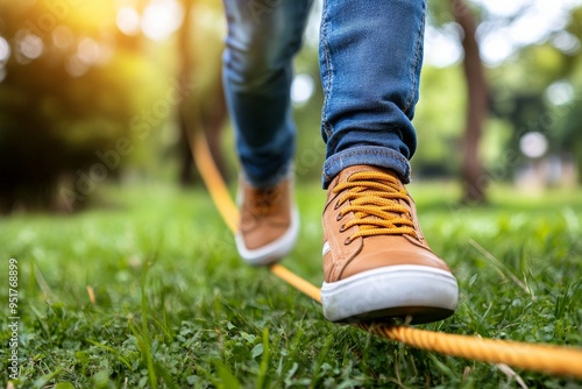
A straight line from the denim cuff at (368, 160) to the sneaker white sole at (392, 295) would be 13.6 cm long.
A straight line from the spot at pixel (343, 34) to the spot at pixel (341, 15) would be 1.8 cm long.
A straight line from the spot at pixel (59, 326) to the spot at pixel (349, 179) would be 32.1 cm long.
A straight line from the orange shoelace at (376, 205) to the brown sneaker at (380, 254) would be 5.9 cm long.
